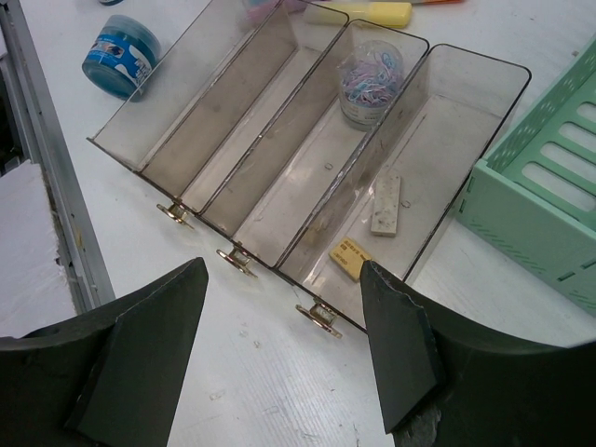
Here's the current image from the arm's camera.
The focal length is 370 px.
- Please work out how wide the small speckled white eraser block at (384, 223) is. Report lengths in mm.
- Approx. 20 millimeters.
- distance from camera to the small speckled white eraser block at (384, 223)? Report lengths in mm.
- Approx. 298 millimeters.
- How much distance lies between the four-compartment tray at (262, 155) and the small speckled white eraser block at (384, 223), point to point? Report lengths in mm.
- Approx. 118 millimeters.
